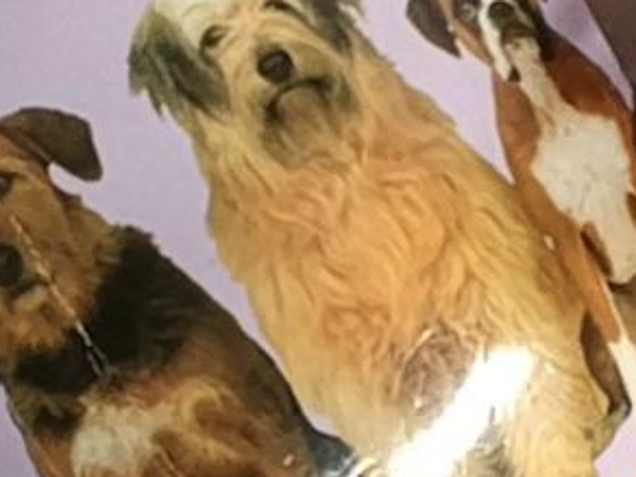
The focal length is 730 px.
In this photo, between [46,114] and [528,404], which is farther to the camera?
[528,404]

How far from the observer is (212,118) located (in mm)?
129

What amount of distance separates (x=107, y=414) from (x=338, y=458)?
0.042 metres

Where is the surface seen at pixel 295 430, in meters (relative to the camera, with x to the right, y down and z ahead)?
(-0.004, 0.034, 0.128)

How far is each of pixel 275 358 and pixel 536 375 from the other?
54mm

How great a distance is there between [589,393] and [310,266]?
6.7 centimetres

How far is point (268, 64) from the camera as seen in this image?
0.133m

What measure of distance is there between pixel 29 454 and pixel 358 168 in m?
0.077

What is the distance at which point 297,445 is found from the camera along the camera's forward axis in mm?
128

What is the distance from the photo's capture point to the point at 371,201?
5.32 inches

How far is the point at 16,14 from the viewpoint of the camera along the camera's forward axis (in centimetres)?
12.0

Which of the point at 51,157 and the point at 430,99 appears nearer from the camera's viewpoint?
the point at 51,157

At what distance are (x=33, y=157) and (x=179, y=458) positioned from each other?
0.190 feet

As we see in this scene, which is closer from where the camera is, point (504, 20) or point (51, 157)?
point (51, 157)

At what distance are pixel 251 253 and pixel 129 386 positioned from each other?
0.102ft

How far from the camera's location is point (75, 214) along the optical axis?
0.122 meters

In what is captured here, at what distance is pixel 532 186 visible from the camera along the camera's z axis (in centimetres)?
14.5

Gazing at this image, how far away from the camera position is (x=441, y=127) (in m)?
0.141

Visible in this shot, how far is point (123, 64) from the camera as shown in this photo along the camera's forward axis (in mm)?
126

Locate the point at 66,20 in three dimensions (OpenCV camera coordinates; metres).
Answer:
(-0.044, -0.040, 0.123)

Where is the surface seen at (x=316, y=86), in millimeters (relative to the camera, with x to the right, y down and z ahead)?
(0, -28, 135)
